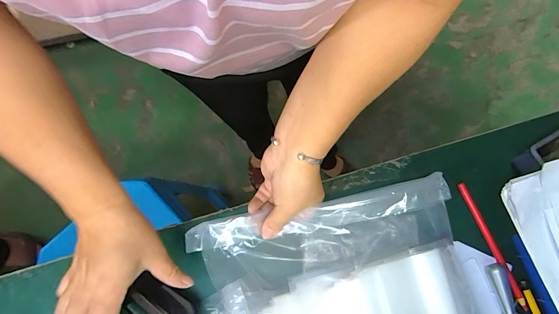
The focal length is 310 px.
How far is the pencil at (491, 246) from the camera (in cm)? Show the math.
Opposite edges: (460, 182), (527, 311)
Real span parallel to the image plane ≈ 17.7 cm
Span in pixels = √((527 − 460)² + (311 − 182)²) = 145 px
Distance from the camera = focal length × real span ÷ span in pixels = 310 × 17.7 ÷ 145 = 37.8 cm
